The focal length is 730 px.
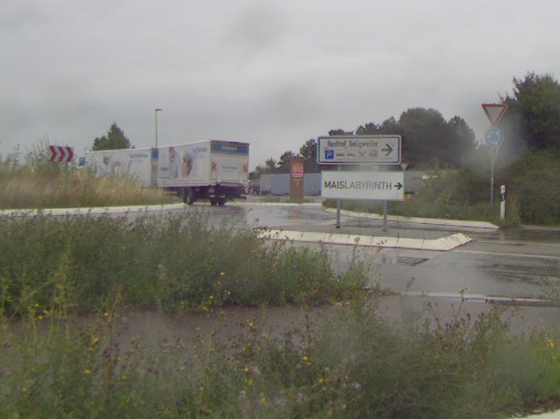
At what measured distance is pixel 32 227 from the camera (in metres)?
7.57

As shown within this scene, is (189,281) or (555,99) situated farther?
(555,99)

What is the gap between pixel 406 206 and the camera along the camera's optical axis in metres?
25.5

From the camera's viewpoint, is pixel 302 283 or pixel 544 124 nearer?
pixel 302 283

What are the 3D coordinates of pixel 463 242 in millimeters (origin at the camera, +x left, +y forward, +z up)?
(-3658, 14604, -622)

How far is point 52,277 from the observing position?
6.31m

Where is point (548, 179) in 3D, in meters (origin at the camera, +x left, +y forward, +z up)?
(-10.29, 28.00, 1.12)

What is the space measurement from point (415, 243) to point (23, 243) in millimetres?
8994

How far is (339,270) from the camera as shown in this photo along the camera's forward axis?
8.02 metres

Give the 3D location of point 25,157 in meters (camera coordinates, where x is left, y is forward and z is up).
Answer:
(8.67, 24.57, 1.70)

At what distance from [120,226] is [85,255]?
0.81 meters

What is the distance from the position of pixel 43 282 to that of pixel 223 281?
163cm

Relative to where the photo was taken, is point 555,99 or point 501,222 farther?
point 555,99

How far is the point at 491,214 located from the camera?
22.6 meters

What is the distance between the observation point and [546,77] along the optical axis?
41.3 metres

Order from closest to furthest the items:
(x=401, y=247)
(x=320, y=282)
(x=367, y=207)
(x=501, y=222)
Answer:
(x=320, y=282) → (x=401, y=247) → (x=501, y=222) → (x=367, y=207)

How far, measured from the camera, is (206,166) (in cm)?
4088

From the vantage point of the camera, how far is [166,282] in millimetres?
6654

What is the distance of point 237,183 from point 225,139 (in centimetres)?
257

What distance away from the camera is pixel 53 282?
6440 millimetres

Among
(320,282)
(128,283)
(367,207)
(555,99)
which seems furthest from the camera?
(555,99)

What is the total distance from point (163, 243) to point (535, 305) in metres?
3.92

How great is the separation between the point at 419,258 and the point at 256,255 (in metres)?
7.42
